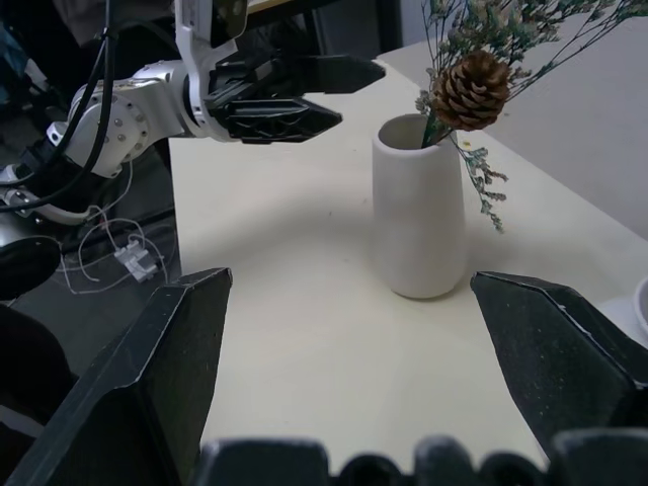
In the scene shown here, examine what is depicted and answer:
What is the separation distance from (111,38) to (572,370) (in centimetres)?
31.0

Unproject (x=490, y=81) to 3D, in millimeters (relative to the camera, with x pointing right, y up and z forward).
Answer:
(82, 78, 192)

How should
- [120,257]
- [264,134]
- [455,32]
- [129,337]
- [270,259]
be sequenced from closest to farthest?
[129,337]
[455,32]
[264,134]
[270,259]
[120,257]

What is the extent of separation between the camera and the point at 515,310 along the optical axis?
8.5cm

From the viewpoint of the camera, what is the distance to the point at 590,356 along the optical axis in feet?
0.21

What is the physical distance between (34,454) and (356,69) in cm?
28.9

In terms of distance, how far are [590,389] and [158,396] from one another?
0.07 metres

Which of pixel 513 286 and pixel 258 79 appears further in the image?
pixel 258 79

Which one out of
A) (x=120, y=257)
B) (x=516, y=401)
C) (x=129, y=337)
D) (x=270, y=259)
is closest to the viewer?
(x=129, y=337)

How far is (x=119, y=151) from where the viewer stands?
30.7 cm

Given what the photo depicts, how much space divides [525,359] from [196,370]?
0.07 meters

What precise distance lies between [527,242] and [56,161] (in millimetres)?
387

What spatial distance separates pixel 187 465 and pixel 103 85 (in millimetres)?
285

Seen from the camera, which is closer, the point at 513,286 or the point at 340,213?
the point at 513,286

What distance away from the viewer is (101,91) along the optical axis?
0.29m

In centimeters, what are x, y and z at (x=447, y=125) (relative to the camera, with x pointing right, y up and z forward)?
(7.6, 7.1, 23.9)

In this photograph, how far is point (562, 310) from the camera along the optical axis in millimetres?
70

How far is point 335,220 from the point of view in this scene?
16.47 inches

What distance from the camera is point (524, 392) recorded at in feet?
0.27

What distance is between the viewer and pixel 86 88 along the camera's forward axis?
27.8cm

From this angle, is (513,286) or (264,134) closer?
(513,286)

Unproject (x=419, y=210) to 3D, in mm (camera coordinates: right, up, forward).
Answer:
(67, 22, 271)

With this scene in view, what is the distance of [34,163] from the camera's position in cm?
29.8
